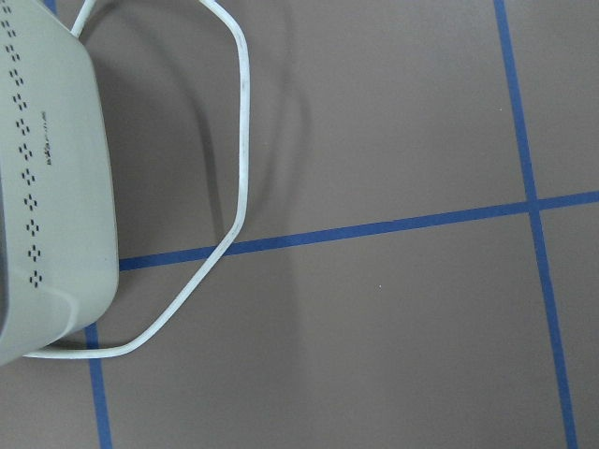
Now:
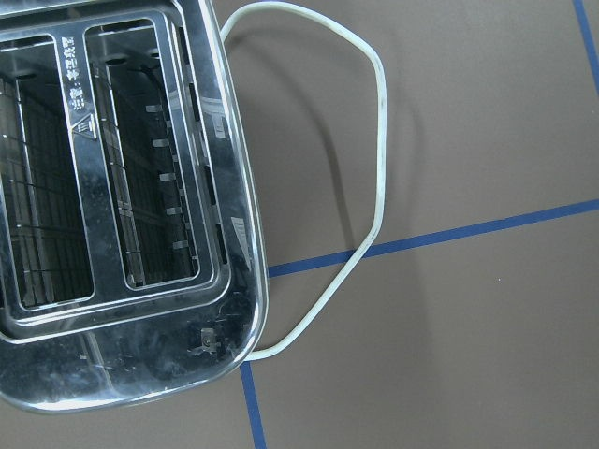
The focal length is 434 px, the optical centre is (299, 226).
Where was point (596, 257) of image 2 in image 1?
[489, 268]
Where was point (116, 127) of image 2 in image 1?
out of view
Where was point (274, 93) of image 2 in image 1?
[147, 67]
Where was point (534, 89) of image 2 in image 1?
[438, 81]
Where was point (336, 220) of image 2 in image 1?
[206, 211]
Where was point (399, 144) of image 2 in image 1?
[282, 133]
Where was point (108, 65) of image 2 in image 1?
out of view
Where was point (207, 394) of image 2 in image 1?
[51, 390]
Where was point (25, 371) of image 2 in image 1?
out of view
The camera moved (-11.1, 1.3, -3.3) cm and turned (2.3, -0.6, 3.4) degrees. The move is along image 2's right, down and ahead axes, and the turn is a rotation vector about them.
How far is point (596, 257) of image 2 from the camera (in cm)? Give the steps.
In image 1: (489, 268)
Lens distortion: small
Without the rotation = (489, 268) rotated by (-2.3, 0.6, -3.4) degrees = (498, 274)
Shift in x = 498 − 596 = -98 px
Pixels from centre = 498 − 299 = 199 px
Depth = (focal length × move right − pixels from centre × move ahead) ÷ shift = (434 × (-11.1) − 199 × (-3.3)) ÷ (-98) = (-4817.4 − (-656.7)) ÷ (-98) = -4160.7 ÷ (-98) = 42.5 cm
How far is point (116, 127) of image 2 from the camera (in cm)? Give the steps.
In image 1: out of view, so can't triangulate
Estimated depth ≈ 25.7 cm
